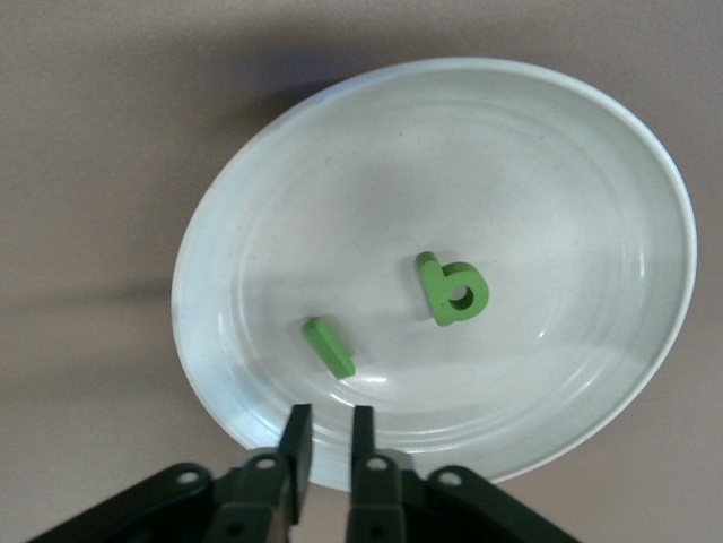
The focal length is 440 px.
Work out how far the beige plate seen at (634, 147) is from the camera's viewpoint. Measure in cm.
The beige plate seen at (634, 147) sits about 14.1 cm away.

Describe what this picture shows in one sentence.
A black two-fingered gripper is at the bottom edge of the view, near a white oval dish that holds two green pieces, one shaped like a letter b and the other a short bar, on a plain brownish-grey surface.

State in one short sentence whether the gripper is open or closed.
The gripper is open.

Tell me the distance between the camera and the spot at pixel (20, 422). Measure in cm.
The spot at pixel (20, 422) sits about 21.8 cm away.

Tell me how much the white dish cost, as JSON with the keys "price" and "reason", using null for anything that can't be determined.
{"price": null, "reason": "The photo doesn't show what the dish cost, so I can't tell."}

